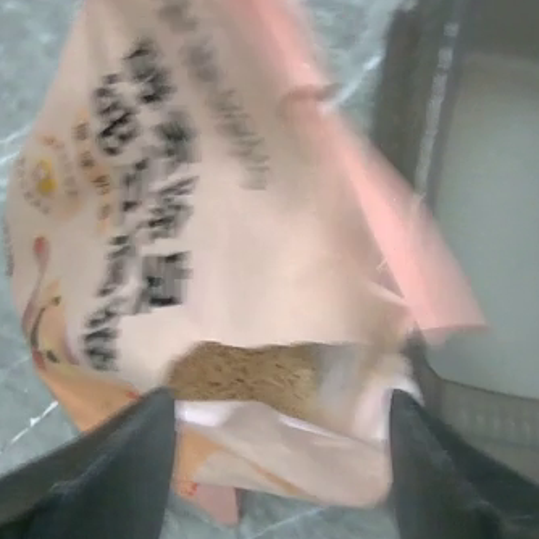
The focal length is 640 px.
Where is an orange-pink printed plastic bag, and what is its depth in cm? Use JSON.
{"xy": [213, 246], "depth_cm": 19.7}
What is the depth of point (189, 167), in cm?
21.1
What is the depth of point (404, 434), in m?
0.126
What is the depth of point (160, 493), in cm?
13.3
